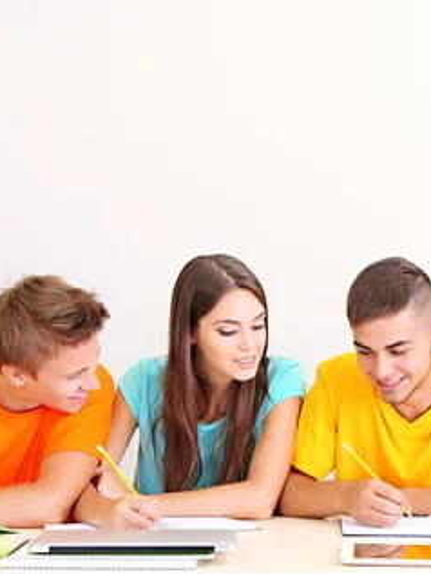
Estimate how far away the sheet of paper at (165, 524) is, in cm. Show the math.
Edges: (47, 525), (260, 527)
True span ≈ 38.6 cm
Apparent span = √((260 - 47)² + (527 - 525)²) = 213 px
Focal length ≈ 1140 px
Depth = focal length × true span / apparent span = 1140 × 38.6 / 213 = 206.6 cm
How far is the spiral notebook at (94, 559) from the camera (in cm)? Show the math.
Edges: (3, 558), (213, 558)
True span ≈ 30.4 cm
Apparent span = 213 - 3 = 210 px
Depth = focal length × true span / apparent span = 1140 × 30.4 / 210 = 165.0 cm
